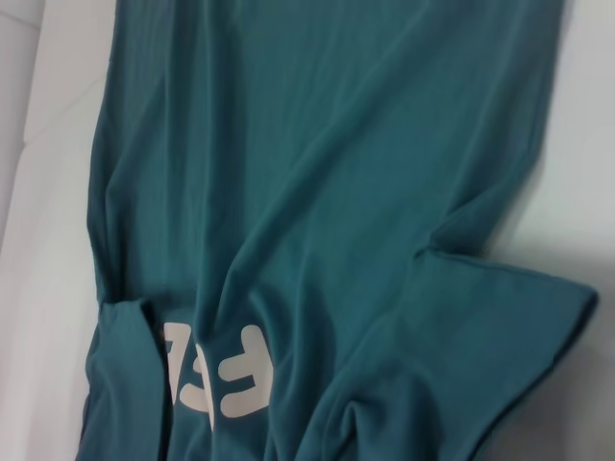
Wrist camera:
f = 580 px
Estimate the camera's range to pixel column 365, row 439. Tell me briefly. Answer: 0.26 m or so.
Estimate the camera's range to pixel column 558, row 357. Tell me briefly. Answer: 0.21 m or so.
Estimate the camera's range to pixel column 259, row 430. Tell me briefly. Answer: 0.31 m or so.
